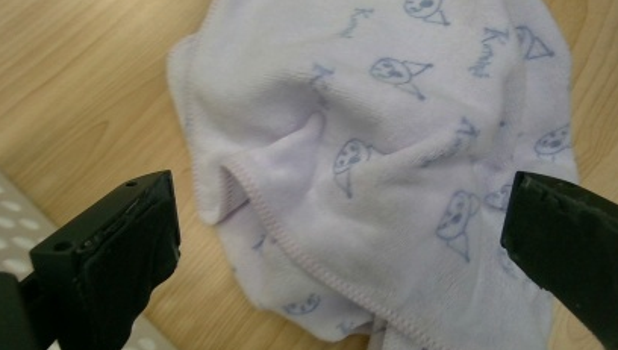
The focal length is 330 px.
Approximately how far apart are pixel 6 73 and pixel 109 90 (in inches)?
2.77

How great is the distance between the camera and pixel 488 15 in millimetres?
143

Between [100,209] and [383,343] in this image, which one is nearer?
[100,209]

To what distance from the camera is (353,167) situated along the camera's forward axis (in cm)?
13.8

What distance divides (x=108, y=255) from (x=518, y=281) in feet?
0.554

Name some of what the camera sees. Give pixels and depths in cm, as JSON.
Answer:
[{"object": "cloth", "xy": [379, 146], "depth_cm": 13.6}]

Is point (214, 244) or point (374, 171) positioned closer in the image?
point (374, 171)

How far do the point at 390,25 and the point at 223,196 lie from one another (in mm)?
116

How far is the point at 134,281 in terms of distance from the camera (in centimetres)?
6.9

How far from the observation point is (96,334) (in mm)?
59

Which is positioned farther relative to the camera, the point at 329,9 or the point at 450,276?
the point at 329,9

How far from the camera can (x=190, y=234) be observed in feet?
0.627

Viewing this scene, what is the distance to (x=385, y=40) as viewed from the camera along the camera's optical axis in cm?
14.6

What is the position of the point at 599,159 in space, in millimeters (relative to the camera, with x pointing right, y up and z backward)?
(179, 9, -203)

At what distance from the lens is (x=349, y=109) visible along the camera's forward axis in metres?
0.137

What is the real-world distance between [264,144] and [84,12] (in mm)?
173

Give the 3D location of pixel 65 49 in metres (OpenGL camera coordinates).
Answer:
(-0.163, 0.084, -0.217)

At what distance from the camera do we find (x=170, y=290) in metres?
0.184
